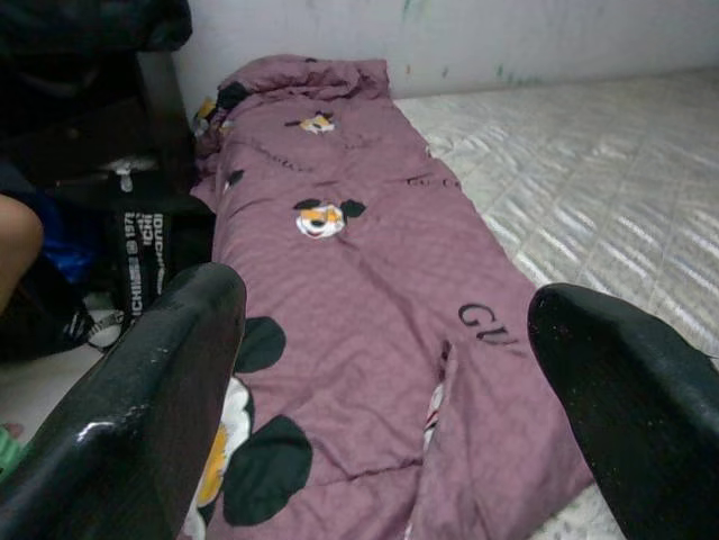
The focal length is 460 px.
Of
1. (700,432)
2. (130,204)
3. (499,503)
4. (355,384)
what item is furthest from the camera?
(130,204)

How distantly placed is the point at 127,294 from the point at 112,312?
0.15 metres

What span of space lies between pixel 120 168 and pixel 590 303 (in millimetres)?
1078

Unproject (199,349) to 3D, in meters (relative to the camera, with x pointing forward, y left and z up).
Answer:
(0.072, 0.026, -0.013)

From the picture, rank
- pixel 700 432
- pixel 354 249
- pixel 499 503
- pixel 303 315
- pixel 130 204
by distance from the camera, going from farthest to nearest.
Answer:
pixel 130 204, pixel 354 249, pixel 303 315, pixel 499 503, pixel 700 432

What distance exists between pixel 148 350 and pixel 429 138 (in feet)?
3.61

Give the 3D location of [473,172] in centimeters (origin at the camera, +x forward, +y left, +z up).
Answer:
(93.9, -22.9, 19.7)

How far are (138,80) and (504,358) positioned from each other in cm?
86.3

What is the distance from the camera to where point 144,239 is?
97.6 cm

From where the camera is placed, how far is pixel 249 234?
73.7 centimetres

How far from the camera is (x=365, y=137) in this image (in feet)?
3.40

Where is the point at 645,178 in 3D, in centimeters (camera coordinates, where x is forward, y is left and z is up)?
(89.9, -56.1, 17.9)

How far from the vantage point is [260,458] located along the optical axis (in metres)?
0.41

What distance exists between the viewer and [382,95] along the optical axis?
4.157 ft

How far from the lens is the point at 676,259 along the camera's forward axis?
0.68m

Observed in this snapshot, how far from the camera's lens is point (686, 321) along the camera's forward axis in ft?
1.88

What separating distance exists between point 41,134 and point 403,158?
72.0 centimetres

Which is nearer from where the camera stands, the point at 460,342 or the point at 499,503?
the point at 499,503

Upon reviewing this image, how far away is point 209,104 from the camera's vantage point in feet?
4.01

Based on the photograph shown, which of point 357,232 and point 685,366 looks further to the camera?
point 357,232

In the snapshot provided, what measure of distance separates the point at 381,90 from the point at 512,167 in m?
0.49

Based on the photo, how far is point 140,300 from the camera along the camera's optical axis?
100.7 cm

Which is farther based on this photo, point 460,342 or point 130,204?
point 130,204
